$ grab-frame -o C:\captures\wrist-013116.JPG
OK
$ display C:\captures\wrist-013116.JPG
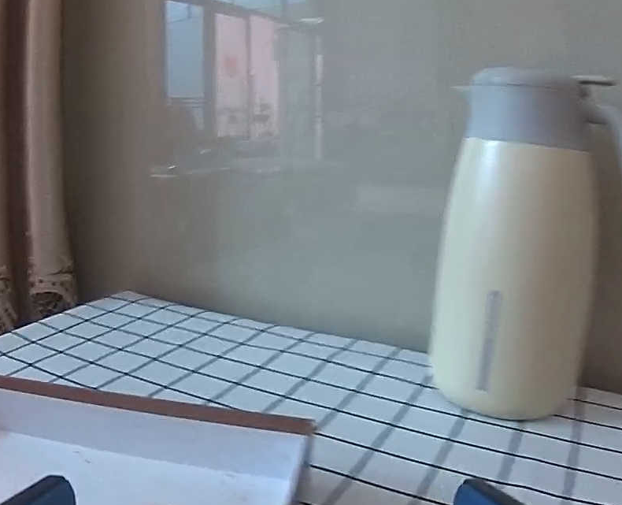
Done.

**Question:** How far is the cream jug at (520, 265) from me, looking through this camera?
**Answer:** Approximately 0.42 m

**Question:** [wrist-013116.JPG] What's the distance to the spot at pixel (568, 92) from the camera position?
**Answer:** Approximately 0.41 m

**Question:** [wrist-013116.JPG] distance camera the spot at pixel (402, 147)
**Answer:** Approximately 0.59 m

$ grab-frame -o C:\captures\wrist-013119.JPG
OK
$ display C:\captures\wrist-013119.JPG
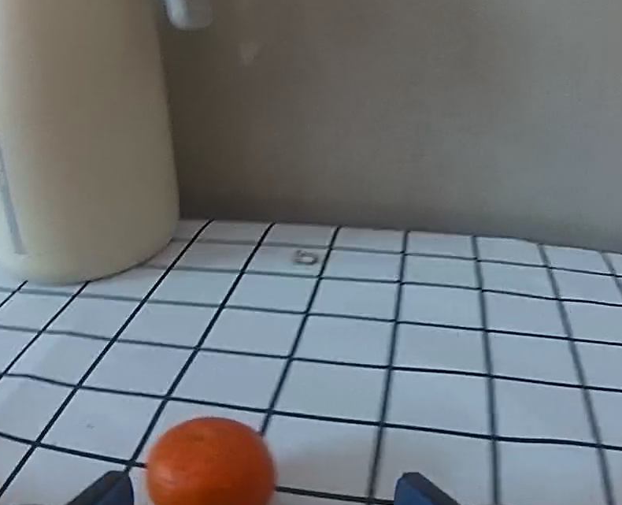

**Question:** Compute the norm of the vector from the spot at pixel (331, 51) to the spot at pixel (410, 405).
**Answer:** Approximately 0.25 m

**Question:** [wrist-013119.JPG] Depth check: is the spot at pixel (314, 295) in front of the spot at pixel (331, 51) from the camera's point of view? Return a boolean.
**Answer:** True

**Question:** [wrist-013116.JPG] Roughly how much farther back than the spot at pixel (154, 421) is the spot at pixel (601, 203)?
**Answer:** Approximately 0.14 m

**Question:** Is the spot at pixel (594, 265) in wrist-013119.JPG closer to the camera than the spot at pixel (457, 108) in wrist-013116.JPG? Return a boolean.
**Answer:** True

